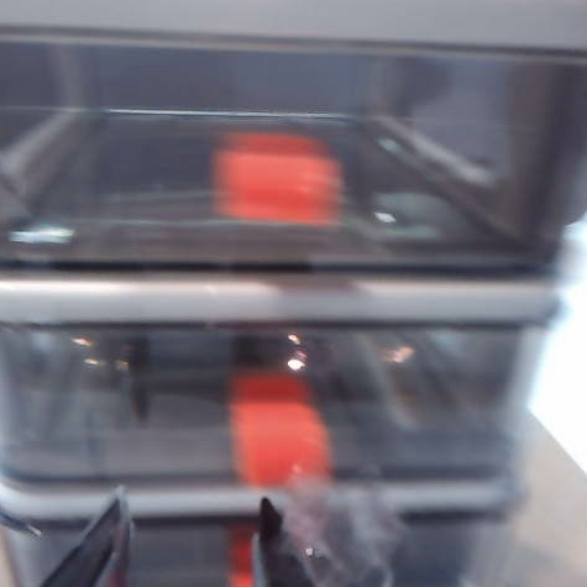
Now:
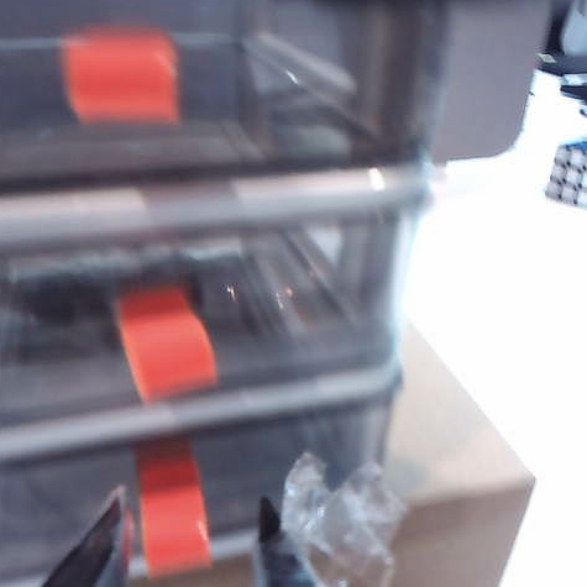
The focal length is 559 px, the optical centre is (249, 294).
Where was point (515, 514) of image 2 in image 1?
out of view
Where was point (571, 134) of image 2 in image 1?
out of view
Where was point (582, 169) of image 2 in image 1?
out of view
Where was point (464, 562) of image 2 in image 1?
out of view
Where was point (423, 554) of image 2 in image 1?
out of view
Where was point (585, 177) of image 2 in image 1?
out of view
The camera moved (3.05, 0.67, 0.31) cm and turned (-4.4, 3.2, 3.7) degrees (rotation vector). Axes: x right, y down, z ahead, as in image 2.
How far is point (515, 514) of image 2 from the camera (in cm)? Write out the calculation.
Same point in image 1: out of view, so can't triangulate
Depth by eye ≈ 19.5 cm
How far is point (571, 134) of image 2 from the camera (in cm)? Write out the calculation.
Same point in image 1: out of view, so can't triangulate
Depth by eye ≈ 91.6 cm
